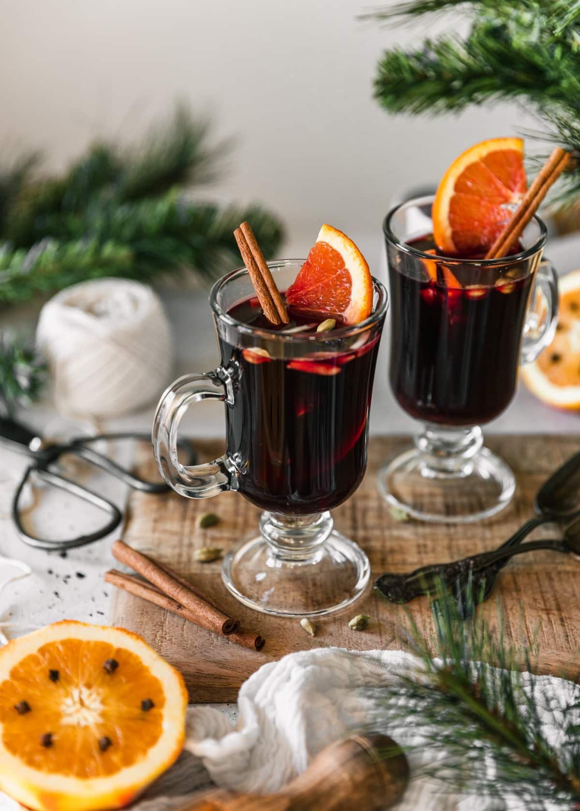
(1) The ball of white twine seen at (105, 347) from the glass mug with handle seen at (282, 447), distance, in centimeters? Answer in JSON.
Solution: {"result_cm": 18.4}
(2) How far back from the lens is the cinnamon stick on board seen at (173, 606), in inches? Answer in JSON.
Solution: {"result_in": 22.7}
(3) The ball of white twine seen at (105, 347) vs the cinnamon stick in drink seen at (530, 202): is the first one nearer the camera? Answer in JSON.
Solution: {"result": false}
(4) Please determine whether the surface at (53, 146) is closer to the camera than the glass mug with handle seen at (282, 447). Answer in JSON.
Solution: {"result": false}
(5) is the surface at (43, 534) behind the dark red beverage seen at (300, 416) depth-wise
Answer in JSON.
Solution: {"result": true}
